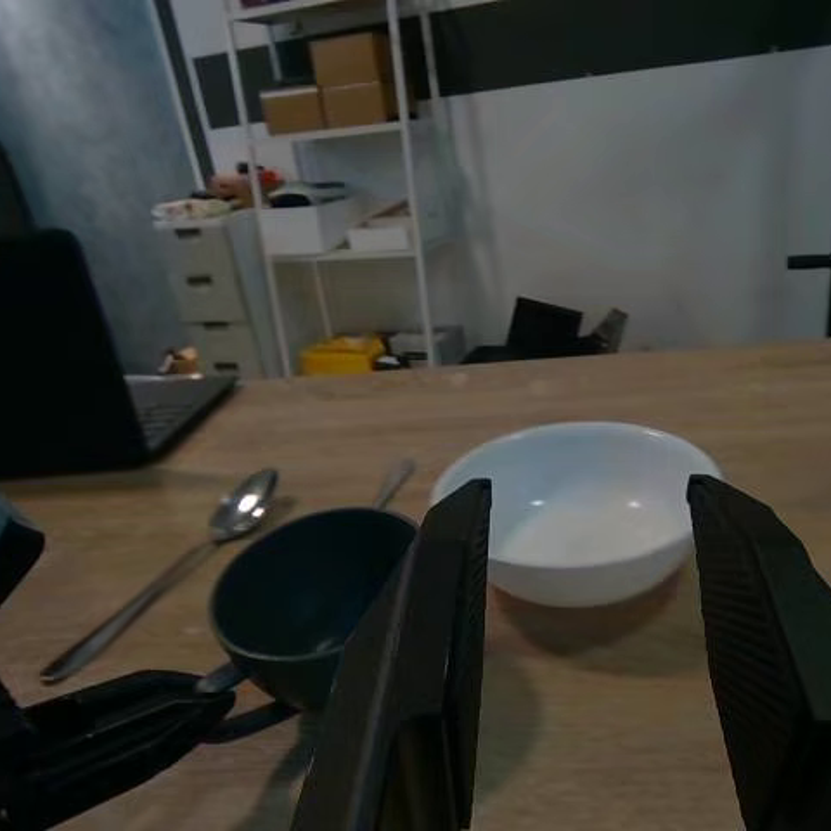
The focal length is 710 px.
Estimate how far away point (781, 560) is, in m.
0.080
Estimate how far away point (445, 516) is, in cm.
8.9
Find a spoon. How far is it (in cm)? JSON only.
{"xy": [239, 511], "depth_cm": 45.7}
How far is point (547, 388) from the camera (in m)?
0.631
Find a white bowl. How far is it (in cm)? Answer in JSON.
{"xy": [589, 509], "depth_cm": 41.4}
